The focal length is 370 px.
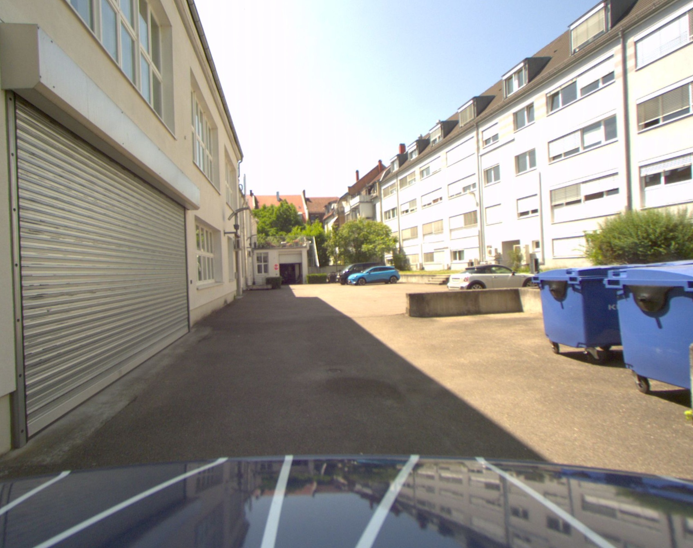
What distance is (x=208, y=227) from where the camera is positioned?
478 inches

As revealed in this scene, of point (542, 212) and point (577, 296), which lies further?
point (542, 212)

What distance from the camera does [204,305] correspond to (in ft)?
36.2

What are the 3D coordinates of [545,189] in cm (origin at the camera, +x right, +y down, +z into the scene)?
(1238, -546, 2610)

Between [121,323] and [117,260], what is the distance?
39.2 inches

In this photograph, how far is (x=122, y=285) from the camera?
5.25 m

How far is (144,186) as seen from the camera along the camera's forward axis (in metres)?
5.94

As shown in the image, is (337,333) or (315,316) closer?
(337,333)

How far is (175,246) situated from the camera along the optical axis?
8120 millimetres

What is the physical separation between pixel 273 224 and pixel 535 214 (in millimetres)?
49587

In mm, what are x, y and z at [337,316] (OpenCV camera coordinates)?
(-397, 1355, 12110)

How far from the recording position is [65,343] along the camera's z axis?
3715 mm

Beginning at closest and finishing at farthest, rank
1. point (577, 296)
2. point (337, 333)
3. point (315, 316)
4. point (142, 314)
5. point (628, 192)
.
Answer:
point (577, 296) → point (142, 314) → point (337, 333) → point (315, 316) → point (628, 192)

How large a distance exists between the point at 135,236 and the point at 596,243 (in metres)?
18.9

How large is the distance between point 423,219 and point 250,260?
62.6 ft

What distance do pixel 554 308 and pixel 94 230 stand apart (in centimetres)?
662

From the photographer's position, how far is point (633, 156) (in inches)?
824

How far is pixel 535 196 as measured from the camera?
2695 cm

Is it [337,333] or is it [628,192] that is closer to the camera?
[337,333]

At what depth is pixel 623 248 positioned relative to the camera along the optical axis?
630 inches

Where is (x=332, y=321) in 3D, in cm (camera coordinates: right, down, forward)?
(-51, 136, 1078)

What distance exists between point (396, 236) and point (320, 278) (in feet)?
46.6

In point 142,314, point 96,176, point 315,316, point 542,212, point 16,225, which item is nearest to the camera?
point 16,225
